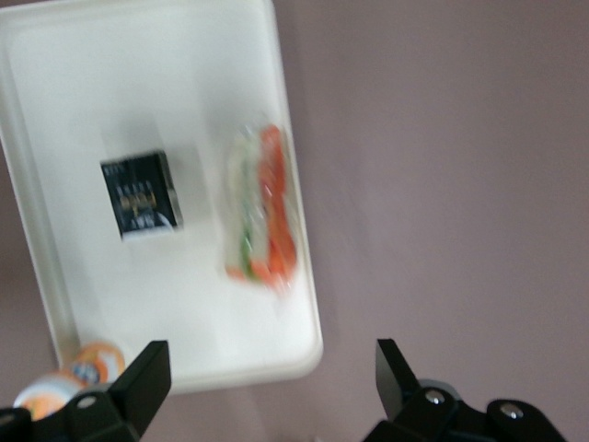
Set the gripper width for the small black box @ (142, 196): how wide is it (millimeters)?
55 millimeters.
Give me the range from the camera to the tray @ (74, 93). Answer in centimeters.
32.9 centimeters.
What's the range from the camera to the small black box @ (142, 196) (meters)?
0.312 meters.
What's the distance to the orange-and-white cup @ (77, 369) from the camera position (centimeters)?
31.9 centimeters.
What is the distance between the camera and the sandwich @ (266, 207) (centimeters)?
31.1 centimeters.
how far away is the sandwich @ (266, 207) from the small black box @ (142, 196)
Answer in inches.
4.3 inches.
